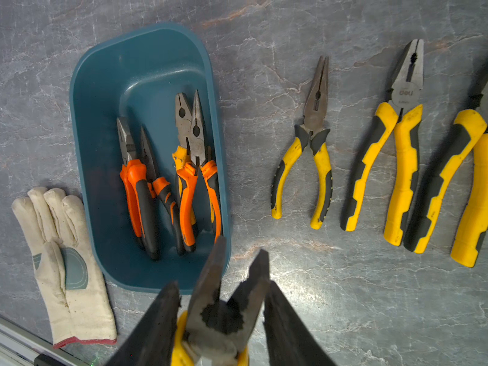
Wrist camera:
Prompt: Starting from the centre of the picture, which direction leads toward the cream work glove, left or right?
Response: left

Prompt: Does dragging the cream work glove rightward take it away from the middle of the image?
Response: no

